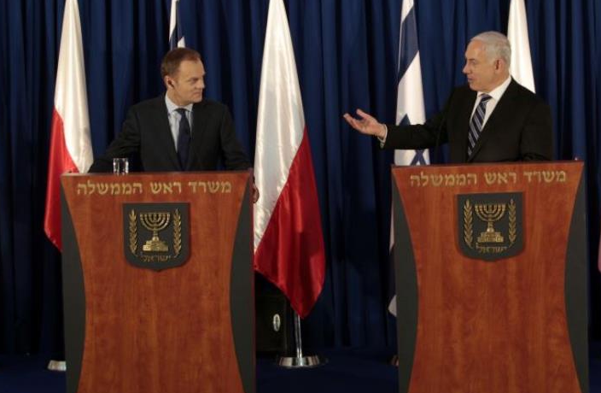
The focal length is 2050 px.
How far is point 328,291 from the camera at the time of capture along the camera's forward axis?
1314 centimetres

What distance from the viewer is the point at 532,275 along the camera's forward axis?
25.6 ft

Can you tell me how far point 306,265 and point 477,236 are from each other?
421 centimetres

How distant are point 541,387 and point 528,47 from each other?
466cm

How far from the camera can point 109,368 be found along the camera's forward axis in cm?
810

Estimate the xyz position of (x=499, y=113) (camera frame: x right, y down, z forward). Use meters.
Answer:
(0.88, -0.37, 9.09)

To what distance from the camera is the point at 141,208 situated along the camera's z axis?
7992mm

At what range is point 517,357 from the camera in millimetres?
7860

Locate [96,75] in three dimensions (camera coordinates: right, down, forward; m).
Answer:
(-1.28, -0.76, 12.85)

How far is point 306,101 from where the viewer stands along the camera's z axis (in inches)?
510

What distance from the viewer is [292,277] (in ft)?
38.8

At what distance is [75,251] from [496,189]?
1688 mm

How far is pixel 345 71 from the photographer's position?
13.0m

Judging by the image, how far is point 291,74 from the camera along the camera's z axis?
12.0 meters

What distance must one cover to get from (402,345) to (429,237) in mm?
438

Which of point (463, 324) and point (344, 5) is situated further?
point (344, 5)

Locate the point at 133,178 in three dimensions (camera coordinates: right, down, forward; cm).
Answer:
(-65, -7, 798)

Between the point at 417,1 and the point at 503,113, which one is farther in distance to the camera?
the point at 417,1

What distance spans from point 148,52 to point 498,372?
5.62 metres

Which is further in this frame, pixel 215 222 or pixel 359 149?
pixel 359 149

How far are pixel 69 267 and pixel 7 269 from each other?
4986mm
